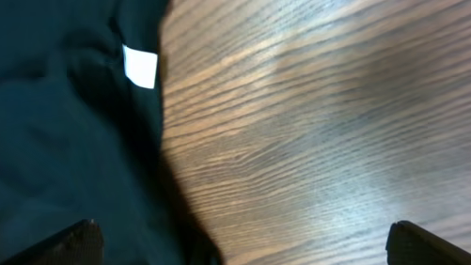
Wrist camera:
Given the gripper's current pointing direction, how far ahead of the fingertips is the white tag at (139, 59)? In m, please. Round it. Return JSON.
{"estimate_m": 0.16}
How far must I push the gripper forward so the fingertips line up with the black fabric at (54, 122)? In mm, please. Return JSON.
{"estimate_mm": 195}
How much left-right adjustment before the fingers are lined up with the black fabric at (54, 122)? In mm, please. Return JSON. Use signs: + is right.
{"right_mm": -186}
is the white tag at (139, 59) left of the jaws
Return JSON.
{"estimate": true}
